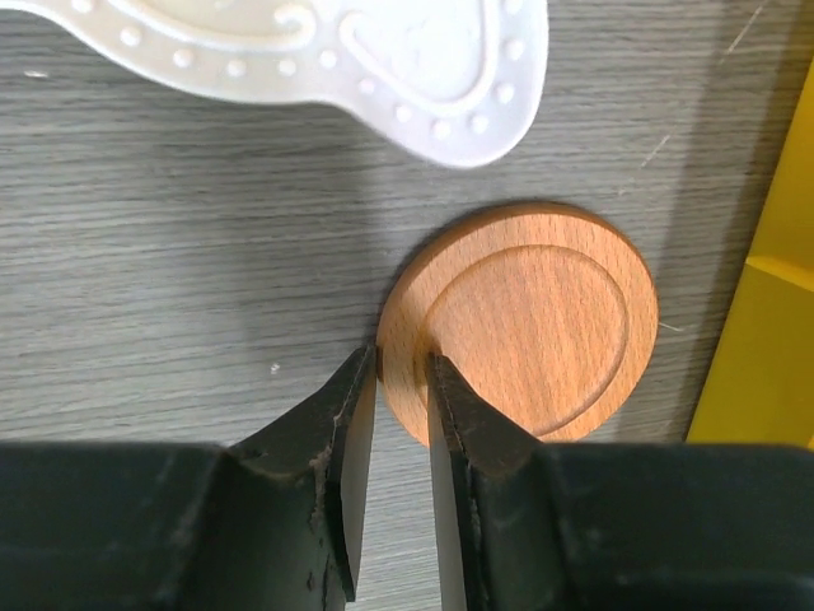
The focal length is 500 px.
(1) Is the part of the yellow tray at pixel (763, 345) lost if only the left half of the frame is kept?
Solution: Yes
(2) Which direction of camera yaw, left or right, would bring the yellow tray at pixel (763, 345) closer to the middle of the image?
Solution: Right
